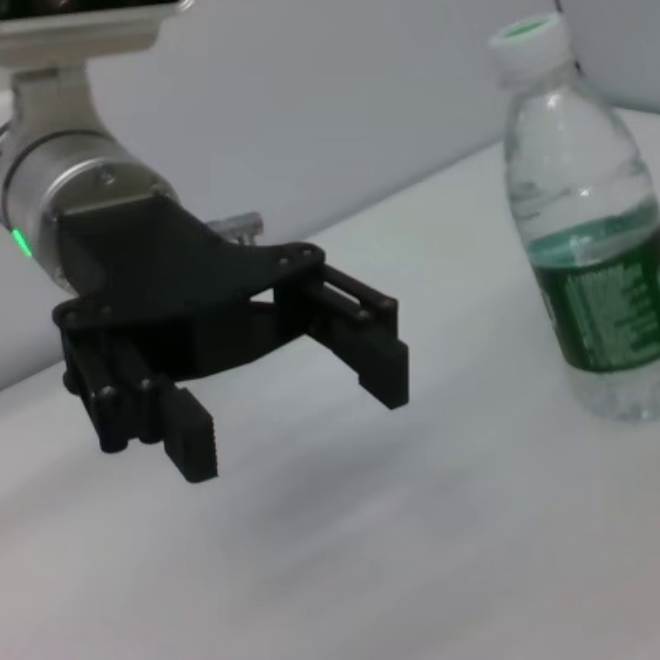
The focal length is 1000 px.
The maximum extent of the bottle is roughly 18.1 cm.
The depth of the bottle is 40.9 cm.
The true width of the bottle is 5.7 cm.
